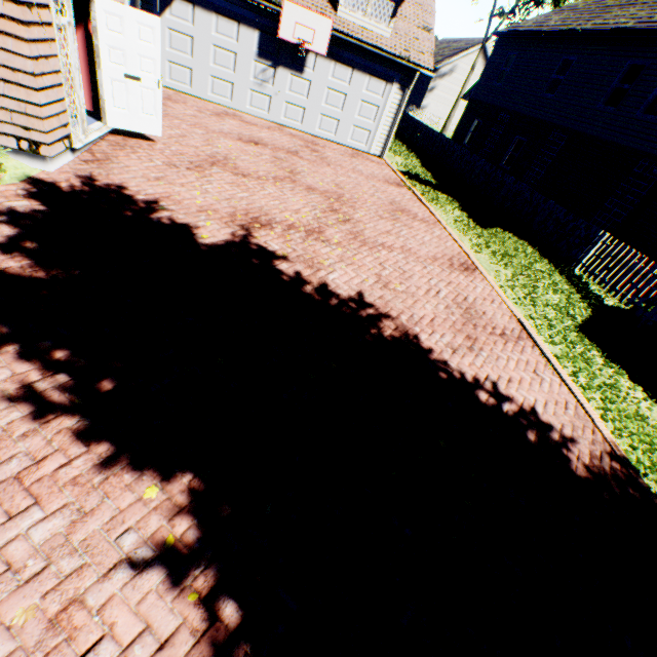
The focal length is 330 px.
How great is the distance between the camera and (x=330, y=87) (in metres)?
13.1

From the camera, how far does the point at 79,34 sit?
6.61m

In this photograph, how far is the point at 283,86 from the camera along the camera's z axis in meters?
12.9

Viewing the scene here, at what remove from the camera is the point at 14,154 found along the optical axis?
5.53 m

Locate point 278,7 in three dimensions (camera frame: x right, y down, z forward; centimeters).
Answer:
(-171, -1102, 1129)

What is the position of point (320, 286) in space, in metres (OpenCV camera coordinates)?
(-0.14, -0.75, 5.92)

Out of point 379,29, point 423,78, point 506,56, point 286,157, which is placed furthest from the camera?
point 423,78

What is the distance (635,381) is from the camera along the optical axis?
23.5 ft

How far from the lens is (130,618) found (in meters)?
2.45

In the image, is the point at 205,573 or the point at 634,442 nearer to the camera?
the point at 205,573

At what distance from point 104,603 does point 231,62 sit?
15.6 meters

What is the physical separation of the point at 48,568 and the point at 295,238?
5871mm

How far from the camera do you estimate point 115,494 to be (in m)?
2.92

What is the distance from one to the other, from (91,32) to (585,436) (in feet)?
40.1

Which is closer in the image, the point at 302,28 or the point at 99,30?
the point at 99,30

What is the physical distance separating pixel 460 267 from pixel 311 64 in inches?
407

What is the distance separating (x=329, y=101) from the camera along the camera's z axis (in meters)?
13.4

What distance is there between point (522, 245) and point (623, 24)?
37.6 ft

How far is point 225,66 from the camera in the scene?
40.4 feet

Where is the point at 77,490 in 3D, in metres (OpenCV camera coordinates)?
(-2.18, 1.40, 2.85)

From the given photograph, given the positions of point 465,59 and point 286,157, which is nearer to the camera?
point 286,157

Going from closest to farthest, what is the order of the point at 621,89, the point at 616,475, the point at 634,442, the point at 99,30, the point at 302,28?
the point at 616,475 < the point at 634,442 < the point at 99,30 < the point at 302,28 < the point at 621,89

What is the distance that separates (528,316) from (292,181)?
7.03 m
